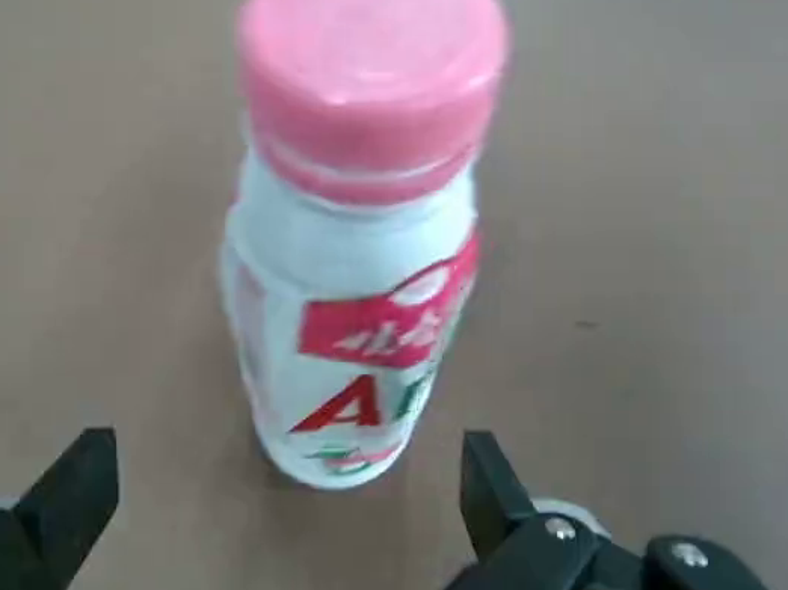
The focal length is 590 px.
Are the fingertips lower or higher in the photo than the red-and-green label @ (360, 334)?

lower

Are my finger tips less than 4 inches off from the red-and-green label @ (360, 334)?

yes

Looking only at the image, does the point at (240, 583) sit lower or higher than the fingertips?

lower

